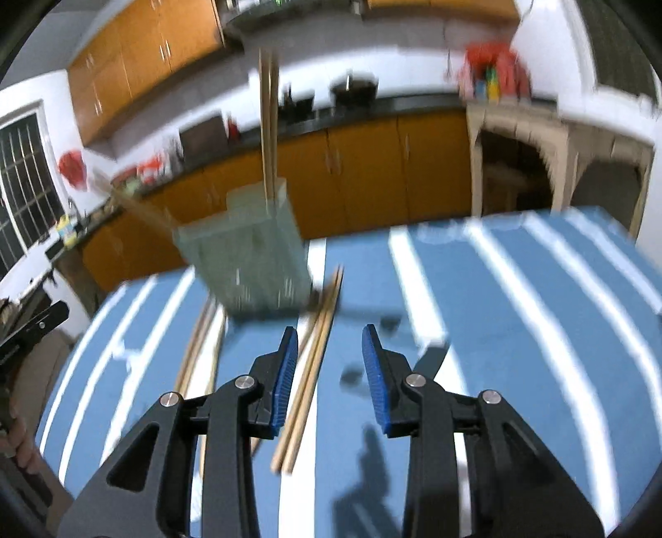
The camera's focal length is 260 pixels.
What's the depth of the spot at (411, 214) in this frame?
about 1.48 metres
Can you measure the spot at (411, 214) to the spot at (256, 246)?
about 1.40 metres
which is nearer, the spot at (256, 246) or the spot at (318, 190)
the spot at (256, 246)
